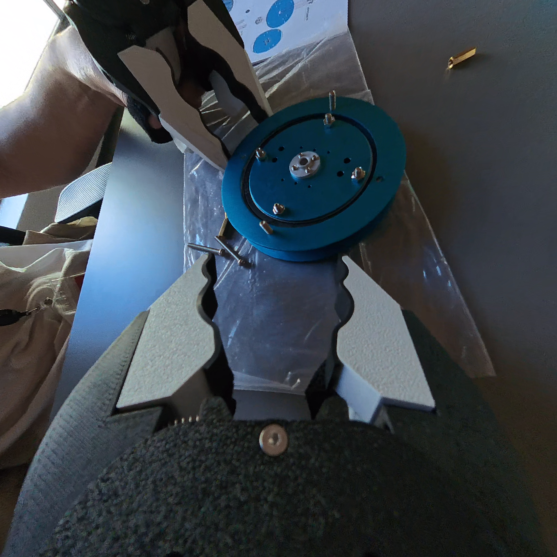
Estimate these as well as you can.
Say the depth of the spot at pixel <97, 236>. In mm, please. Approximately 240 millimetres.
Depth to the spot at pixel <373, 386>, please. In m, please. Close to 0.064 metres.
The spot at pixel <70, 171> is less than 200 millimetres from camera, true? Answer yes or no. No.
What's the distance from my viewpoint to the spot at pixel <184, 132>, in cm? 16.9 centimetres or so.
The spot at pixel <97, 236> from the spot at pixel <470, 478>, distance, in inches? Roughly 12.1 inches in a straight line.
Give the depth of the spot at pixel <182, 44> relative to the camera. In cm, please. 18.4 centimetres from the camera.
